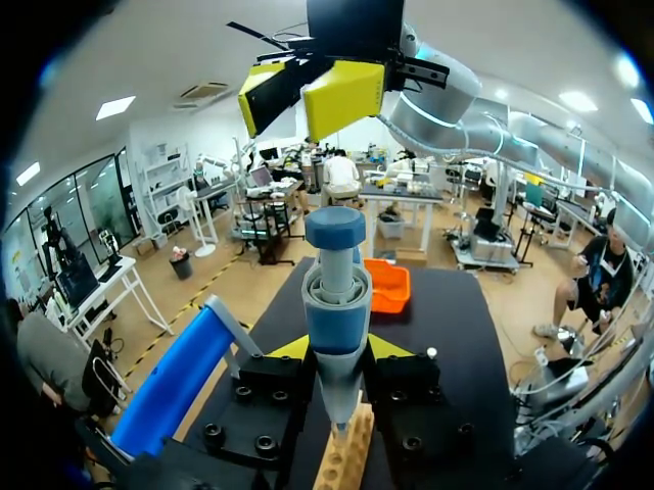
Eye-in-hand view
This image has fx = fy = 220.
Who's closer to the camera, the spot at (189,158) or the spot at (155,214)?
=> the spot at (155,214)
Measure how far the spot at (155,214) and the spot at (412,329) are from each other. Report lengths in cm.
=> 439cm
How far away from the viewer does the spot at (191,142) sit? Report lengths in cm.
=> 358cm
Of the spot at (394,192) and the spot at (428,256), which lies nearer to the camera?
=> the spot at (394,192)
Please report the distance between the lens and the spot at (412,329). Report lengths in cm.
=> 54cm
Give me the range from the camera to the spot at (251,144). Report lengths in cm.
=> 292cm
